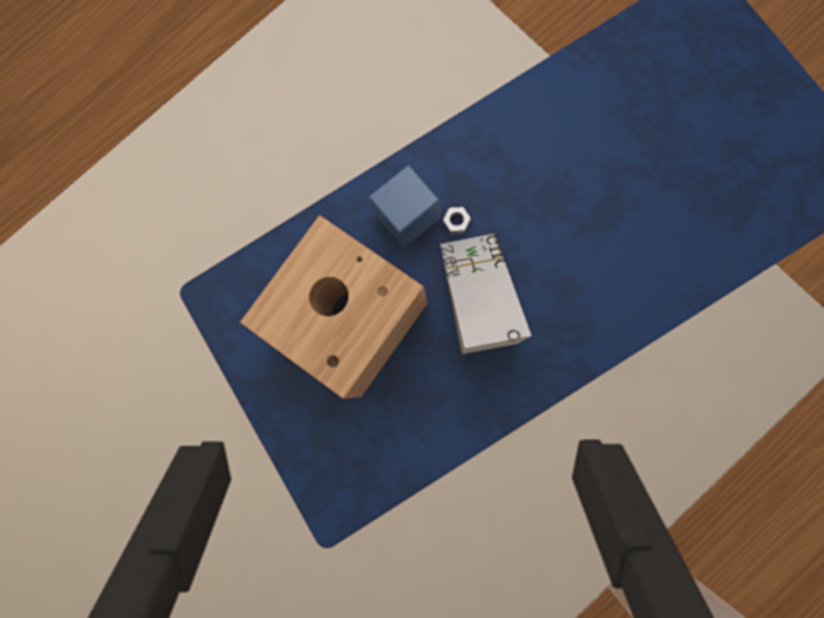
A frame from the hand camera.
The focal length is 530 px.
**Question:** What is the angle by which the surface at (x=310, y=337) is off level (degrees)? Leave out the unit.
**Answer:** 0

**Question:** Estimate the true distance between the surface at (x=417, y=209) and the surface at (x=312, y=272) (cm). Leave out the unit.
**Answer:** 10

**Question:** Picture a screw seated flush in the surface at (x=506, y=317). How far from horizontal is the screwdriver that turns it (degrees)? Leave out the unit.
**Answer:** 54

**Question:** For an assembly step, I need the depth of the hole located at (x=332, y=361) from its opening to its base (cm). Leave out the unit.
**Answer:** 1

